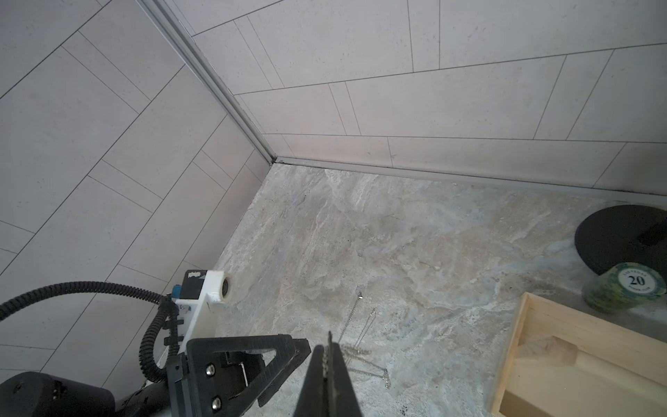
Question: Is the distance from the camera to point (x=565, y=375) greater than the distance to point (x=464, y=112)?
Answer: no

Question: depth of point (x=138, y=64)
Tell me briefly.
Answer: The camera is 480 mm from point (x=138, y=64).

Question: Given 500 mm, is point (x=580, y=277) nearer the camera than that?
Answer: yes

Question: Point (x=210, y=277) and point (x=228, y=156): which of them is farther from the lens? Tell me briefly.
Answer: Point (x=228, y=156) is more distant.

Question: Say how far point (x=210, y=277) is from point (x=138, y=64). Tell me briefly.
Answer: Estimated: 481 mm.

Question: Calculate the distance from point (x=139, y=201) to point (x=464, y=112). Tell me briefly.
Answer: roughly 667 mm

